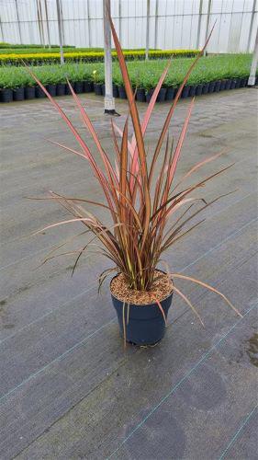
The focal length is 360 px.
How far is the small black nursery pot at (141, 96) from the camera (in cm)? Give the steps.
Endpoints: (140, 88), (140, 102)
Real size ≈ 26.1 cm
Apparent size = 102 − 88 = 14 px
Depth = focal length × real size ÷ apparent size = 360 × 26.1 ÷ 14 = 671.1 cm
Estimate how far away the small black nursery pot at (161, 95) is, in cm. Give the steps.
Endpoints: (163, 87), (160, 102)
Real size ≈ 28.9 cm
Apparent size = √((163 − 160)² + (102 − 87)²) = 15 px
Depth = focal length × real size ÷ apparent size = 360 × 28.9 ÷ 15 = 693.6 cm
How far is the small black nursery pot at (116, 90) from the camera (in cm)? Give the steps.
Endpoints: (114, 82), (116, 97)
Real size ≈ 30.9 cm
Apparent size = √((116 − 114)² + (97 − 82)²) = 15 px
Depth = focal length × real size ÷ apparent size = 360 × 30.9 ÷ 15 = 741.6 cm
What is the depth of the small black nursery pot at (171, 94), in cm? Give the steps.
Endpoints: (171, 86), (170, 101)
Real size ≈ 28.5 cm
Apparent size = √((171 − 170)² + (101 − 86)²) = 15 px
Depth = focal length × real size ÷ apparent size = 360 × 28.5 ÷ 15 = 684.0 cm
